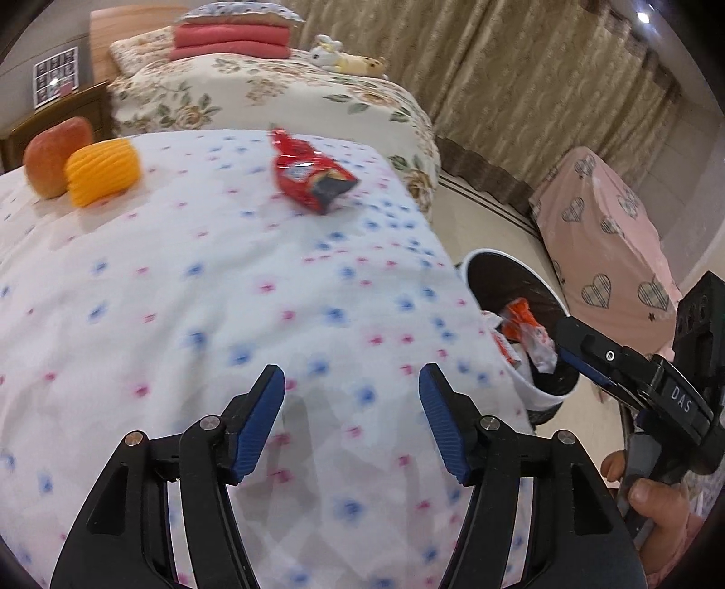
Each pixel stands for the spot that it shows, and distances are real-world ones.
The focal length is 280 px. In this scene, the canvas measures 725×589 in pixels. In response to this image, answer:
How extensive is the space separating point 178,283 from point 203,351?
50mm

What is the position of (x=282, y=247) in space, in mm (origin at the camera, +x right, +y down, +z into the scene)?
(-47, -36, 191)

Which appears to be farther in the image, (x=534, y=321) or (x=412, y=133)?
(x=412, y=133)

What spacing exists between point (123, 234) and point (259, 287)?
12.5cm

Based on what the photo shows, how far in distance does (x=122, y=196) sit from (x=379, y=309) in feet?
0.818

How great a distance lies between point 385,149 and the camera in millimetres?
760

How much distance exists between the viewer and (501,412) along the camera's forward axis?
156 mm

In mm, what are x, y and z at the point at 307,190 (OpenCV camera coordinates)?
(-30, -79, 194)

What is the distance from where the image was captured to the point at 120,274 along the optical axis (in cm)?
13.8

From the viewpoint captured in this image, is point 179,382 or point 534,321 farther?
point 534,321

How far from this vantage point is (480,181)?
180.3 centimetres

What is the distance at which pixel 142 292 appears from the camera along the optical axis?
0.137 meters

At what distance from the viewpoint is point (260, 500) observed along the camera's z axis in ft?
0.309

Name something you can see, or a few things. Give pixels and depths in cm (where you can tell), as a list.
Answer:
- table [181, 294]: 14.5 cm
- bin [520, 317]: 32.2 cm
- apple [51, 153]
- floral bed [281, 94]: 70.3 cm
- red snack bag [313, 174]: 19.1 cm

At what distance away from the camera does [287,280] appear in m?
0.175

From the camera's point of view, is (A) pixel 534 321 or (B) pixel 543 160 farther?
(B) pixel 543 160

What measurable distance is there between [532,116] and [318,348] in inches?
85.04

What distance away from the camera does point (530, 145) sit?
1.475 meters
